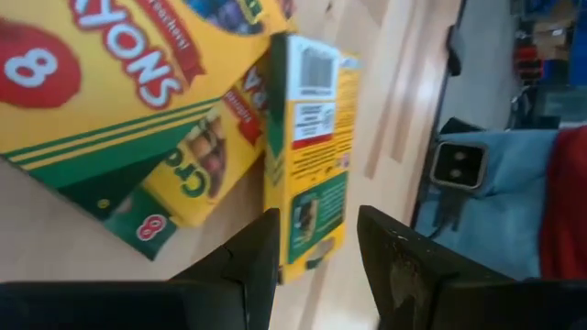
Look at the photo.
axial distance tip to the narrow box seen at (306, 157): 3.9 cm
sideways and up-down fingertip shift to the narrow box: Left: 0.5 cm, up: 1.2 cm
